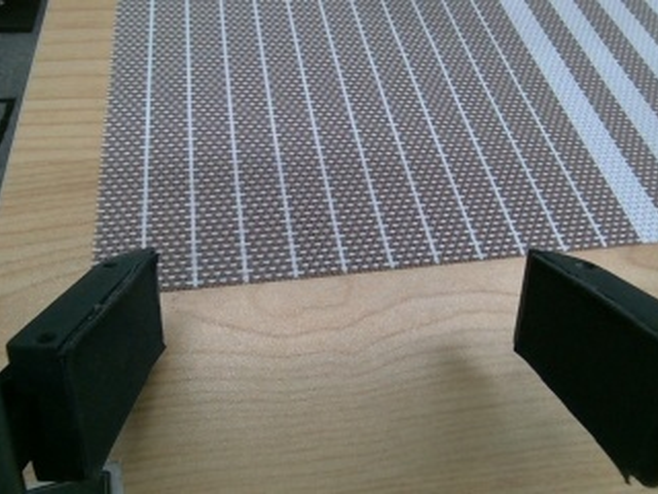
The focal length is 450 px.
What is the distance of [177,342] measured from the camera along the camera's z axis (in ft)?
0.349

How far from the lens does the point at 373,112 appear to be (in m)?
0.151

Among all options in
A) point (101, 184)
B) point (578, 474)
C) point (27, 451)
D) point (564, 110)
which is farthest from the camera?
point (564, 110)

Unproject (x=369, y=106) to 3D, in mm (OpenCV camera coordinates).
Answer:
(13, -48, 152)

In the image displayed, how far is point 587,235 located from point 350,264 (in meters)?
0.073

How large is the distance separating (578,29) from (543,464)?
169 mm

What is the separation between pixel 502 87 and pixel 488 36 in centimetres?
2.8

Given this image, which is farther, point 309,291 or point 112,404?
point 309,291

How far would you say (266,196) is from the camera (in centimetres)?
13.0

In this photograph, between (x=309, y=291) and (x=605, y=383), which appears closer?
(x=605, y=383)

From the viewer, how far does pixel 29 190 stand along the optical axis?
12.0 centimetres

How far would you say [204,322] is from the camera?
0.360 feet

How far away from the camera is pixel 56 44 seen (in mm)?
149

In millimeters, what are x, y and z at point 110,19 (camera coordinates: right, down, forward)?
(-80, -83, 158)

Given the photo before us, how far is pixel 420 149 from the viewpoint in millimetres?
146

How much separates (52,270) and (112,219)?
0.020m

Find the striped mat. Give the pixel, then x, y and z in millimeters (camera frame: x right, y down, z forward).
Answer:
[358, 124], at (10, -40, 148)

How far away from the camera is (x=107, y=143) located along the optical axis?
132 millimetres
